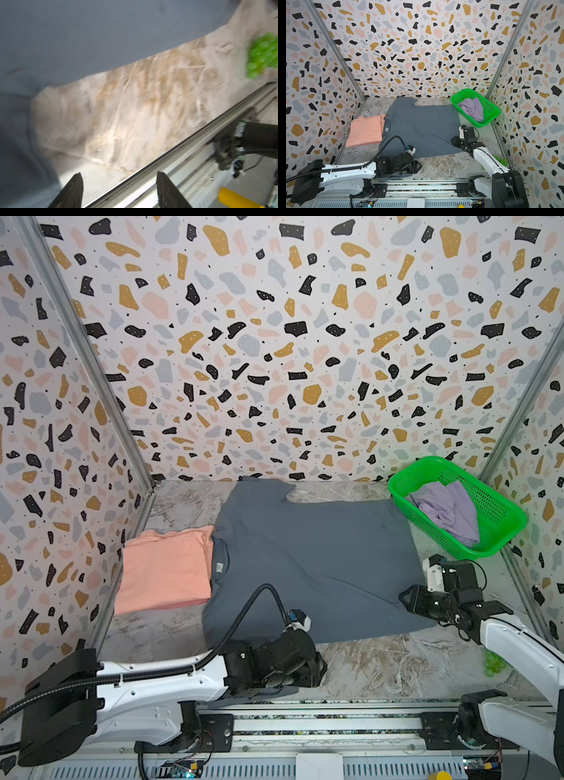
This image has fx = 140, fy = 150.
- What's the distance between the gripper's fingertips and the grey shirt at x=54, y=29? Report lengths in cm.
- 13.0 cm.
